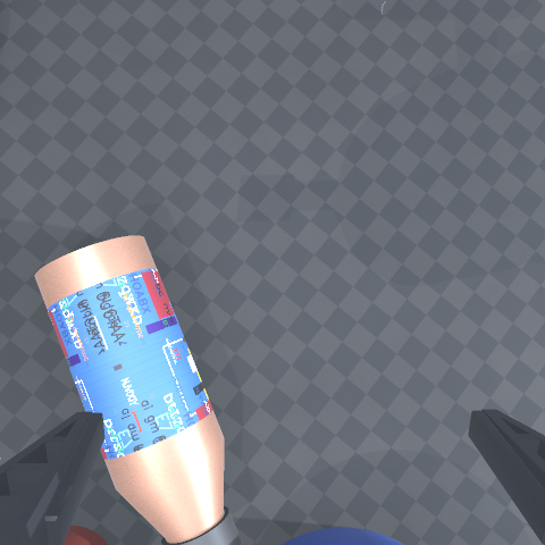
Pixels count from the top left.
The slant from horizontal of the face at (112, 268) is 24°.
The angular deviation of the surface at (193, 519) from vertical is 65°.
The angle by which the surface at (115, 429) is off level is 30°.
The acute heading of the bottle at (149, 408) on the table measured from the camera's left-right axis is 67°.
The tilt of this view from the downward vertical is 9°.
